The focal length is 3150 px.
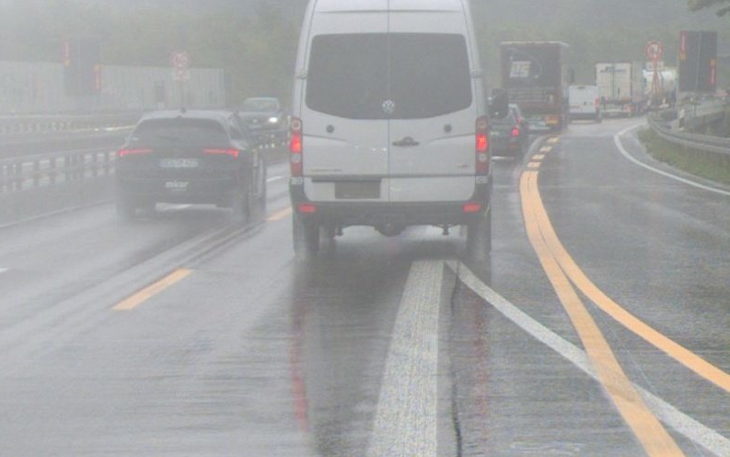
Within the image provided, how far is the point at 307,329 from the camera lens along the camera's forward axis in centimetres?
3027

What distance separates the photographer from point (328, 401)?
98.6 feet

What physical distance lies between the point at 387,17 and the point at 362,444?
4021mm

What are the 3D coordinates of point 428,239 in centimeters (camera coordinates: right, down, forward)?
(61, 10, 3003)

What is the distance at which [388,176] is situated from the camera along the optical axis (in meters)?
29.9

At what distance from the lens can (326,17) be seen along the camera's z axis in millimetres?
29977

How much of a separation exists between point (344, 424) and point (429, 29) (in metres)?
3.81

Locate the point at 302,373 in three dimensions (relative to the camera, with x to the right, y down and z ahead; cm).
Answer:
(-59, 137, 3011)

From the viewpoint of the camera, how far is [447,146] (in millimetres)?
29879

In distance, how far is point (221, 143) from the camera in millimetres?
40631

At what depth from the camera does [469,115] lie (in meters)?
29.9

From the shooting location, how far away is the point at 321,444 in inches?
1181

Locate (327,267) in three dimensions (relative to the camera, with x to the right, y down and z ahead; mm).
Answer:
(-358, 368, 29830)

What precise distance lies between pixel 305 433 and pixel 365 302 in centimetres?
135

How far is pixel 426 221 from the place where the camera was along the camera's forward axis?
30.0m
